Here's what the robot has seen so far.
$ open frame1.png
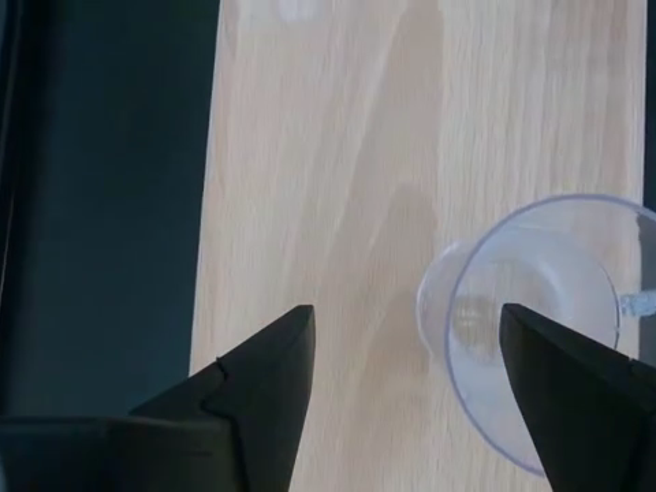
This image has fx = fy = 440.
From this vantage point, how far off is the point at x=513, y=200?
About 195mm.
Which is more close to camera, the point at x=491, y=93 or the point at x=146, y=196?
The point at x=491, y=93.
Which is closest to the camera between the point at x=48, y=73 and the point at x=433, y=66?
The point at x=433, y=66.
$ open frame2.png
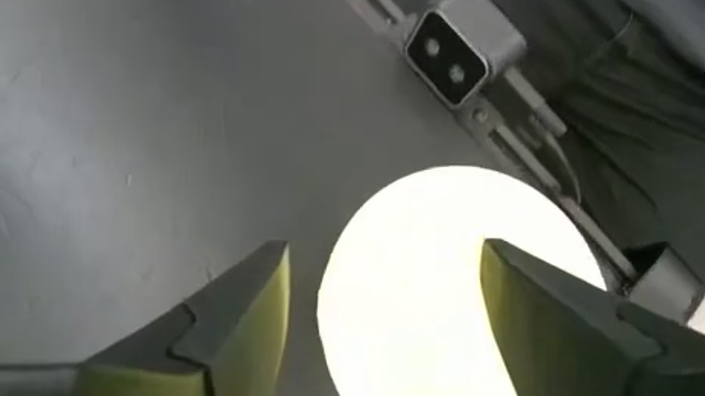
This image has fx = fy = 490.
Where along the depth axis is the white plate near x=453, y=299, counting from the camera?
About 140mm.
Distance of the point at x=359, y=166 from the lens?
About 239mm.
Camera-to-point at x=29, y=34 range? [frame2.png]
About 241mm.
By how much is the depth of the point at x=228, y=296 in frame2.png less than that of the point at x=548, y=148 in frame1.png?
119mm.
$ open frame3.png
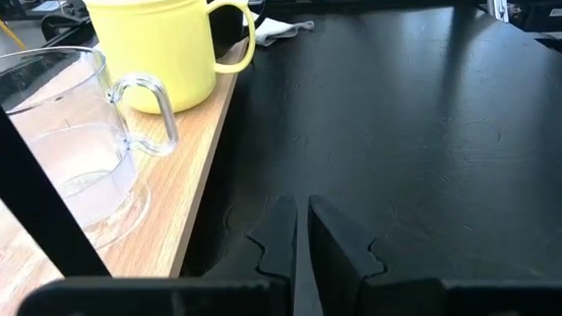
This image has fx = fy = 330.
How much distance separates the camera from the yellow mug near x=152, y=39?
About 228mm.
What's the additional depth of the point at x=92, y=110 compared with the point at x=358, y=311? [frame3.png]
About 86mm.
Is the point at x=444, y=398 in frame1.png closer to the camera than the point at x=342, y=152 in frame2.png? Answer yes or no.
Yes.
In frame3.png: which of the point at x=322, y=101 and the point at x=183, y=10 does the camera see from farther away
The point at x=322, y=101.
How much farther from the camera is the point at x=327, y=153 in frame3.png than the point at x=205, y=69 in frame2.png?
41mm.
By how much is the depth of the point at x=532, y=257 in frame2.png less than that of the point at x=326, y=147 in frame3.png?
197mm.
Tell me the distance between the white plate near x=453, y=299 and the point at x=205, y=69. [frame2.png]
About 173mm.
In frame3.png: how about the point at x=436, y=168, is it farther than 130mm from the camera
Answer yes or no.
Yes.
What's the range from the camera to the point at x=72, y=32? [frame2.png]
About 243mm.
